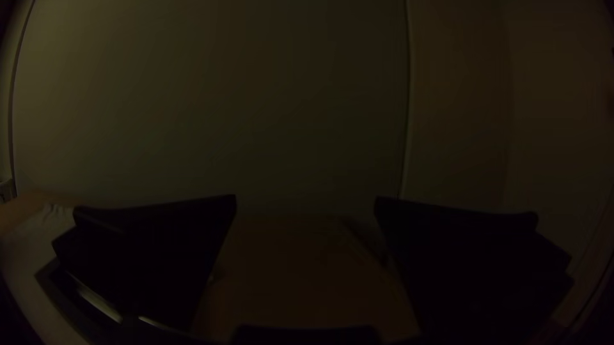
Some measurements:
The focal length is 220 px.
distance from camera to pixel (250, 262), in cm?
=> 35.2 cm
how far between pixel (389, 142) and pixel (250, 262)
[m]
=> 0.552 m
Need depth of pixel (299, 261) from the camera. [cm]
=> 37.1 cm
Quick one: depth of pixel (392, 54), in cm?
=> 65.5 cm
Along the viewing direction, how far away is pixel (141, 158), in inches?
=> 19.6 in
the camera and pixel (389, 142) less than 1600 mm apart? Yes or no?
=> Yes
